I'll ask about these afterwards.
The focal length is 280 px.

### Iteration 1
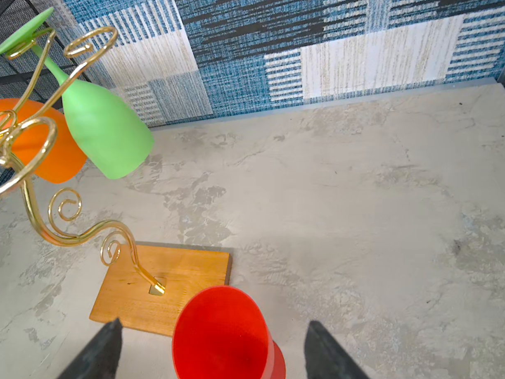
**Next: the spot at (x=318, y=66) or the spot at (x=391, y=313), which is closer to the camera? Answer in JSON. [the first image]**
{"answer": "spot at (x=391, y=313)"}


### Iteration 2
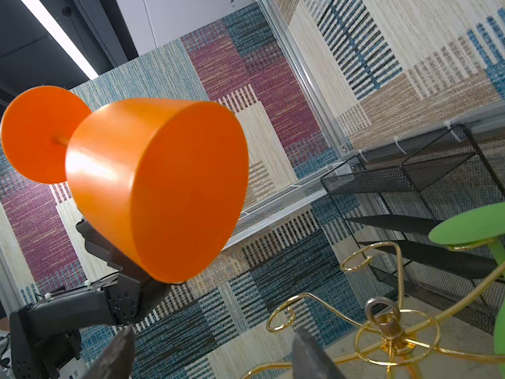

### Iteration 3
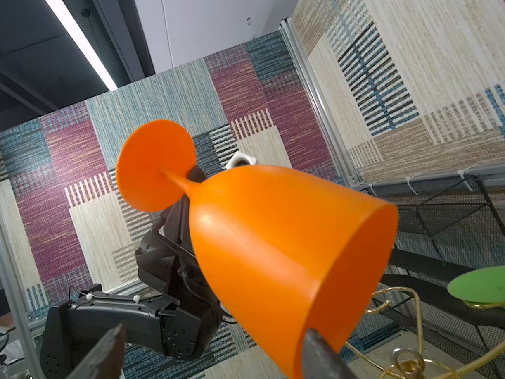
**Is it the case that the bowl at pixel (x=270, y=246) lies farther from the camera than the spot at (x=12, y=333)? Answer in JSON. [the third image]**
{"answer": false}

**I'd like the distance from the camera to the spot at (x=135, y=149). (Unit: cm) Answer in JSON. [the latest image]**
{"answer_cm": 20.5}

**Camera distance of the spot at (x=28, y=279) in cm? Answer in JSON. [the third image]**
{"answer_cm": 71.2}

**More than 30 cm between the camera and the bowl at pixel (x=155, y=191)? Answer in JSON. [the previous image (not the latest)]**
{"answer": false}

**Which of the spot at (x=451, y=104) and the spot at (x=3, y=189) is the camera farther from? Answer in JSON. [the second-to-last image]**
{"answer": "spot at (x=3, y=189)"}

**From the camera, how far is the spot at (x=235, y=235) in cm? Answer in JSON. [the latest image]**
{"answer_cm": 12.3}

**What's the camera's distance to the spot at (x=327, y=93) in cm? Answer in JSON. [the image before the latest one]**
{"answer_cm": 85.2}

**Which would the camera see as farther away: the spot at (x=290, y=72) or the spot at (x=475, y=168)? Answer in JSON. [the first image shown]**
{"answer": "spot at (x=290, y=72)"}

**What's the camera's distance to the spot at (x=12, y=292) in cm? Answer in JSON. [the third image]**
{"answer_cm": 67.5}

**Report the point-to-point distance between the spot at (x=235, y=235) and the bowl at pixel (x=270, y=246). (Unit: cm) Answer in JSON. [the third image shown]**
{"answer_cm": 1.9}

